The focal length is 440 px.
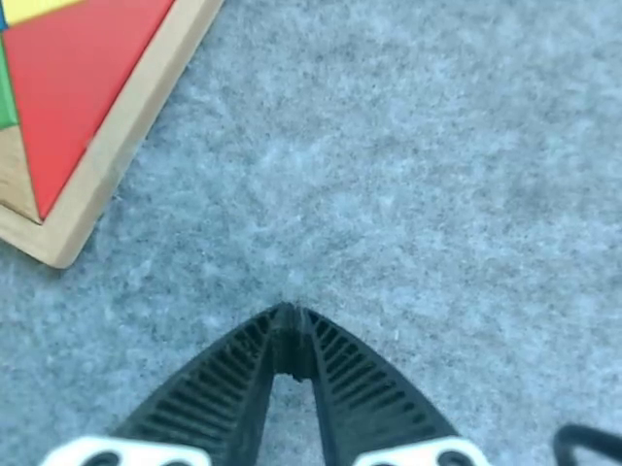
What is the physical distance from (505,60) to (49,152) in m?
0.151

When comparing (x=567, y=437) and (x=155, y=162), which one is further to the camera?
(x=155, y=162)

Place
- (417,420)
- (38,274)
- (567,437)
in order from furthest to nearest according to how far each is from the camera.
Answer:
(38,274) > (567,437) > (417,420)

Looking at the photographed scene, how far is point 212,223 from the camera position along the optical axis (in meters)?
0.142

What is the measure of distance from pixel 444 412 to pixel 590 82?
113 mm

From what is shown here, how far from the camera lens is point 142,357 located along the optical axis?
0.138m

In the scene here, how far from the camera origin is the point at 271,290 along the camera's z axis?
13.7 cm

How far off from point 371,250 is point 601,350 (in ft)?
0.238

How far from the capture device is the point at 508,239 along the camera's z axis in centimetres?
13.5

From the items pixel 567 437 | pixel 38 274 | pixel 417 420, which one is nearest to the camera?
pixel 417 420

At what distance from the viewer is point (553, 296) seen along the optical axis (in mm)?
132

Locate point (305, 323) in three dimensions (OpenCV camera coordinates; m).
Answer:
(-0.004, 0.024, 0.116)

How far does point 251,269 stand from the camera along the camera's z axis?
13.9 cm

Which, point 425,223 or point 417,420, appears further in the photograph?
point 425,223

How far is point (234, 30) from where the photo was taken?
0.153m

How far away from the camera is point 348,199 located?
0.140m

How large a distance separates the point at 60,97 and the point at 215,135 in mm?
51

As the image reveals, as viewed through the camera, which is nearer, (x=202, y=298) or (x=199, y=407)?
(x=199, y=407)

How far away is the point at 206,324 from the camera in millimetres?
137

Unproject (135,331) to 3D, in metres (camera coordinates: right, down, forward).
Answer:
(-0.059, 0.031, 0.139)

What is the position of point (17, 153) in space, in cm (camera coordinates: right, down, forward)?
(-9.8, -2.6, 14.2)

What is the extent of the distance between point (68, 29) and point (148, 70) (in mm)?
32
